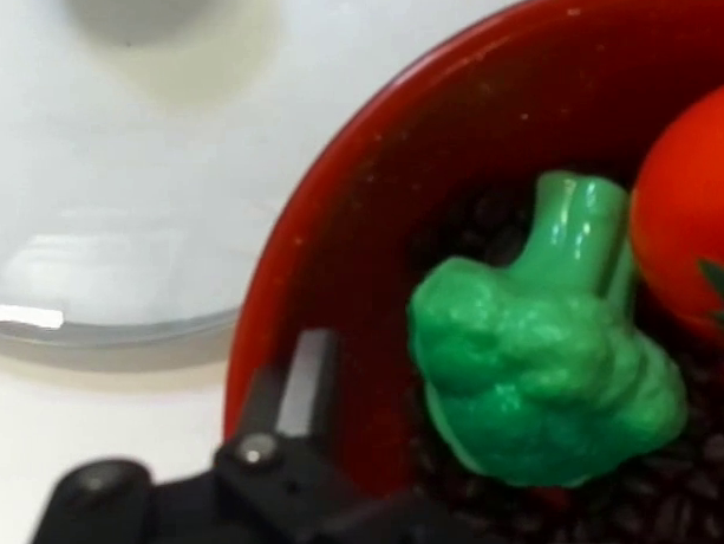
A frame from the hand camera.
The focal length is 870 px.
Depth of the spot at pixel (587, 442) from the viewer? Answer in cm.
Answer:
~15.9 cm
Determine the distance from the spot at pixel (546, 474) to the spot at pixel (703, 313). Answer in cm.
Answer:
~4.3 cm
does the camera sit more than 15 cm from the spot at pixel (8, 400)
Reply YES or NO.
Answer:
YES
